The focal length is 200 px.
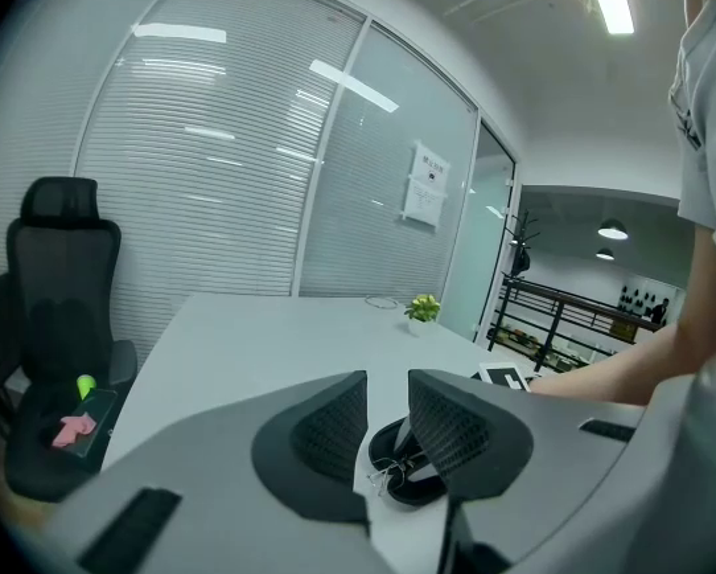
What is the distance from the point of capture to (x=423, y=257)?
1216 mm

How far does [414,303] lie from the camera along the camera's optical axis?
0.699 m

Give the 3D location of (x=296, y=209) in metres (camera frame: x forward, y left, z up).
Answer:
(0.807, 0.266, 0.325)

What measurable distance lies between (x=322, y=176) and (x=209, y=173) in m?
0.460

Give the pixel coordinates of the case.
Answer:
(418, 482)

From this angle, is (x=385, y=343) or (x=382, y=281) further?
(x=382, y=281)

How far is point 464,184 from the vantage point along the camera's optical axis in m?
1.202

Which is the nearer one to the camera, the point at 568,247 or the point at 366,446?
the point at 366,446

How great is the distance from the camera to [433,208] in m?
1.130

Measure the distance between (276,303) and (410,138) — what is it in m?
1.084

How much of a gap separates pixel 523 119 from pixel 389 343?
111.12 inches

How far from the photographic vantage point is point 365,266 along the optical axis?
103.9 cm

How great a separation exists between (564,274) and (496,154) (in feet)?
6.628

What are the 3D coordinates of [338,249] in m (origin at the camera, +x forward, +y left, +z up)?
(0.946, 0.093, 0.180)

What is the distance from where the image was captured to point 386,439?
0.258m

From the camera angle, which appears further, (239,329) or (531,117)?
(531,117)

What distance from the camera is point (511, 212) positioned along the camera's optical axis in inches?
64.31

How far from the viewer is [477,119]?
107.2 centimetres
